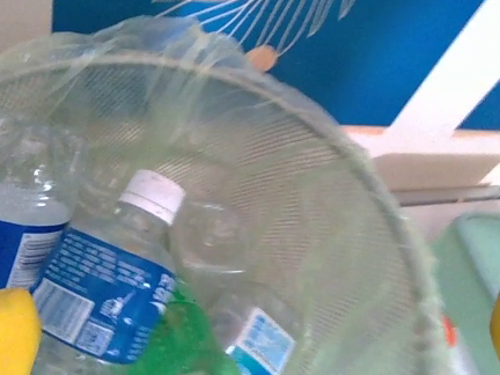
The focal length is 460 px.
What is the Euclidean distance from the gripper fingertips to the small bottle at column 102, row 293? Round it.
Answer:
Around 13 centimeters.
